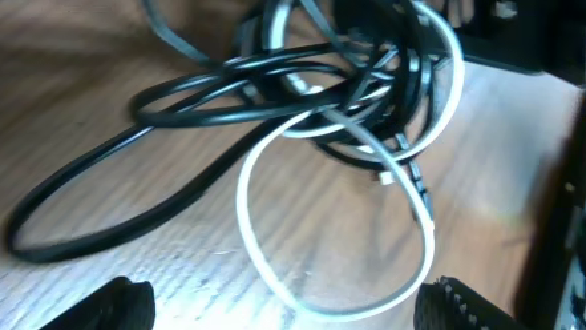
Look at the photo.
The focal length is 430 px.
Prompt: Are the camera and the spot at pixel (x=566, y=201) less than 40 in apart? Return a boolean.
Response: true

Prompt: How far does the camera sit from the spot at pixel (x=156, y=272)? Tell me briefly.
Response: Looks like 6.8 in.

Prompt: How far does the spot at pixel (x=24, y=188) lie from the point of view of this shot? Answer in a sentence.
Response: It's about 5.8 in away.

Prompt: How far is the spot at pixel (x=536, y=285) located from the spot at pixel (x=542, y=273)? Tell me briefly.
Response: Around 0.5 in, point to point.

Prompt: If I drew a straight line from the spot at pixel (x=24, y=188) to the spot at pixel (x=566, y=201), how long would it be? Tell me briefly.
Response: Around 16.7 in, point to point.

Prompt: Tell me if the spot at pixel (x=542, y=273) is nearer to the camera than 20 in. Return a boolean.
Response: true

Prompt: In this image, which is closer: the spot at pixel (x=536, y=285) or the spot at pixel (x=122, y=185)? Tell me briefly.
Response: Closer: the spot at pixel (x=122, y=185)

